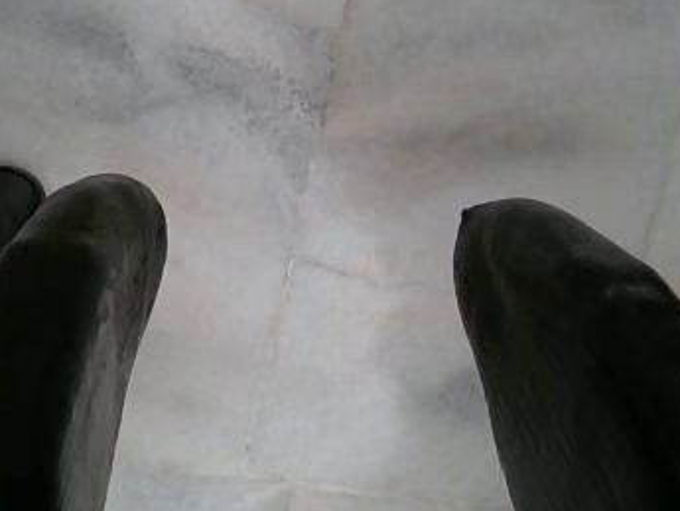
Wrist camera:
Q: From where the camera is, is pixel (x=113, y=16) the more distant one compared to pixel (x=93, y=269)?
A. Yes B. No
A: A
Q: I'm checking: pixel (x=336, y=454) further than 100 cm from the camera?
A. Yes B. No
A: B
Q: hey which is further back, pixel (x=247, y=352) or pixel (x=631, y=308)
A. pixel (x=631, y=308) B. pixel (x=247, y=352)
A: B
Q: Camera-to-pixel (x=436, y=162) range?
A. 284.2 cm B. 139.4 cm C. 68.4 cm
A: C
